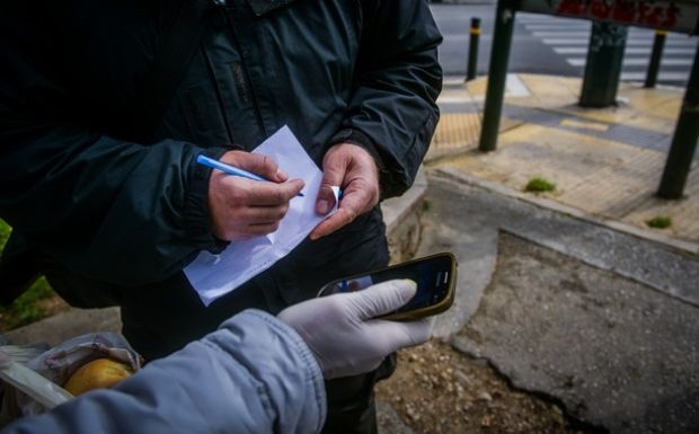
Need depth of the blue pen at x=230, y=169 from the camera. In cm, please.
75.6 cm

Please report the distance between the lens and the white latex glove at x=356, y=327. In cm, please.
72.1 cm

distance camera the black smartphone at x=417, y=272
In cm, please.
83.0 cm

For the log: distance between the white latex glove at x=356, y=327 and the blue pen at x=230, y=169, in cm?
21.6 cm

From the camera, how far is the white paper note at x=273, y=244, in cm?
83.2 cm

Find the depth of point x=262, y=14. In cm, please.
78.7 cm

